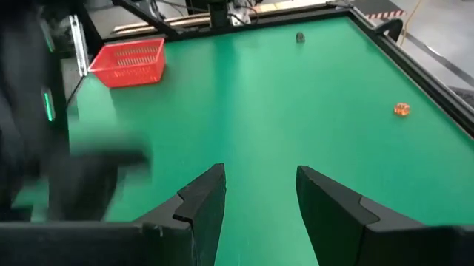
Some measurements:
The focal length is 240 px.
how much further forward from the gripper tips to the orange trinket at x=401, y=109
31.4 cm

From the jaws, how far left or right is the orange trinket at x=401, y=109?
right 27.5 cm

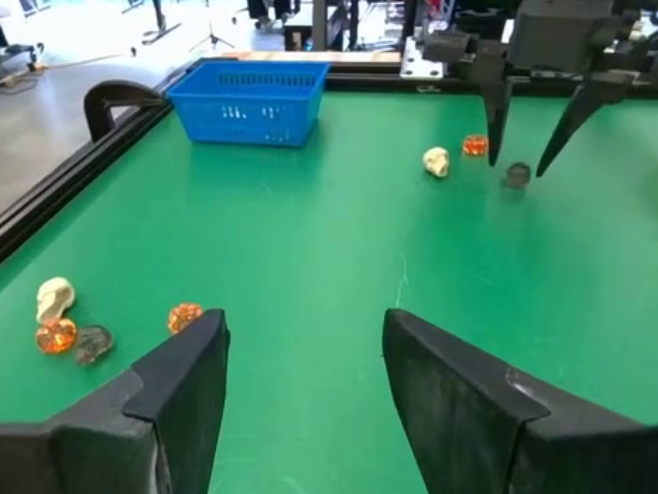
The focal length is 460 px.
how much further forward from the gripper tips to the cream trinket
17.1 cm

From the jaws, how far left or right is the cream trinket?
left 14.4 cm

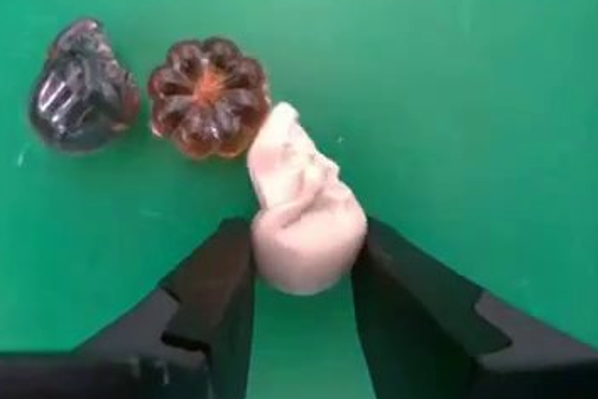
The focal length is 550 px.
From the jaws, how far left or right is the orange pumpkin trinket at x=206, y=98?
left 1.9 cm

